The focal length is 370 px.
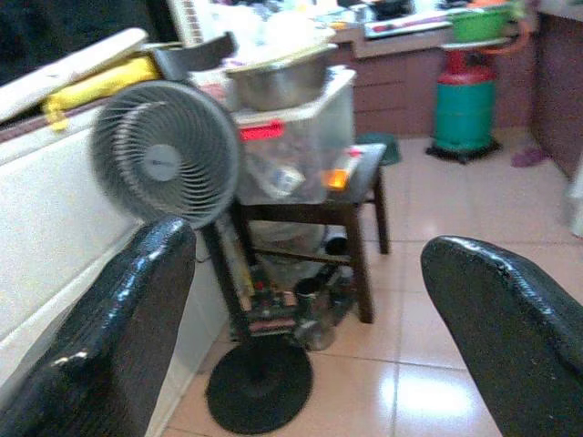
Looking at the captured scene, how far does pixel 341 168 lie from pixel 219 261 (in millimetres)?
438

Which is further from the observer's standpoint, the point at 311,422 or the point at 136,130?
the point at 311,422

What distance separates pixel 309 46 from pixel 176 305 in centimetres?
83.9

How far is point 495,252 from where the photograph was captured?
81 millimetres

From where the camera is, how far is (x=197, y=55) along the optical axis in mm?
1019

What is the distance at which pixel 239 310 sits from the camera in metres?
0.887

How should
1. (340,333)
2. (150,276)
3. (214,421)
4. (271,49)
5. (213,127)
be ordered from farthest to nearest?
(340,333) > (214,421) > (271,49) > (213,127) > (150,276)

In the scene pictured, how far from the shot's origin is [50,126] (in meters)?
0.686

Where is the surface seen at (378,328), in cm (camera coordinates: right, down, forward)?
(25.4, 33.2, 113.0)

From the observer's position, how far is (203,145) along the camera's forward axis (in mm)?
609

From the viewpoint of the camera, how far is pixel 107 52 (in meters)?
0.828

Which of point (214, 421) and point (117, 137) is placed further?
point (214, 421)

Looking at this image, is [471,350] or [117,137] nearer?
[471,350]

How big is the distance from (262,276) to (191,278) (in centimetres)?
108.6

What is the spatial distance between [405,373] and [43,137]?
0.986m

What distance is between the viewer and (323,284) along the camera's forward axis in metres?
1.047

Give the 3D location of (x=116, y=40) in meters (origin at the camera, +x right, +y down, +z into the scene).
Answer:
(-0.413, -0.413, 0.860)

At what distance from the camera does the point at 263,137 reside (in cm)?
85.2

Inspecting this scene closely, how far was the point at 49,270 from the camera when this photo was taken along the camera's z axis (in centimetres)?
67.3

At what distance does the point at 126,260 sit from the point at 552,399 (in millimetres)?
80

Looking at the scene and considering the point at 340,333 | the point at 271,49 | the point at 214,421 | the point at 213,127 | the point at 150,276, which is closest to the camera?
the point at 150,276

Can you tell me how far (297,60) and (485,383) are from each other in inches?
32.76

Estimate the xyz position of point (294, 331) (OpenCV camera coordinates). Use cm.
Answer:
(0.1, 32.3, 106.6)
